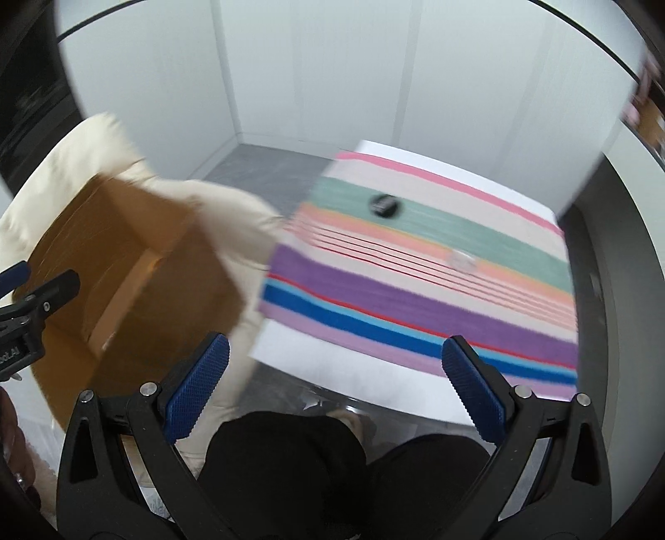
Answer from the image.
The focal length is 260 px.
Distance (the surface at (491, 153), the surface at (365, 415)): 109.4 centimetres
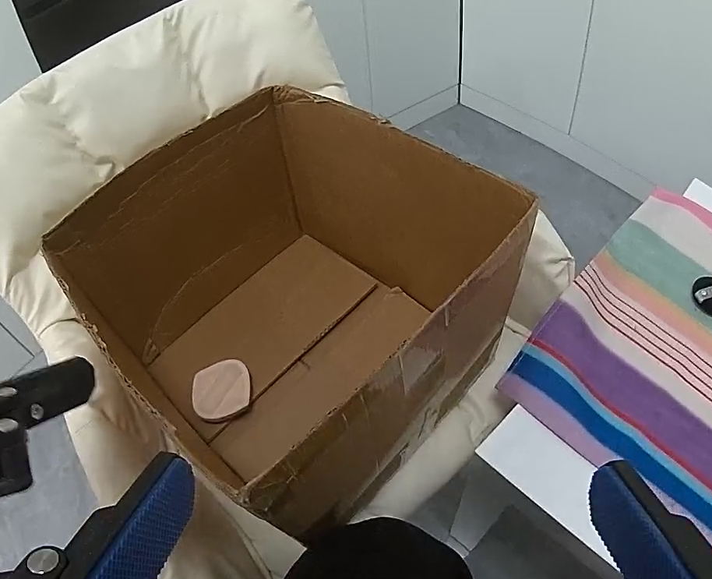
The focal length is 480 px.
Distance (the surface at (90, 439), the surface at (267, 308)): 25.5 centimetres
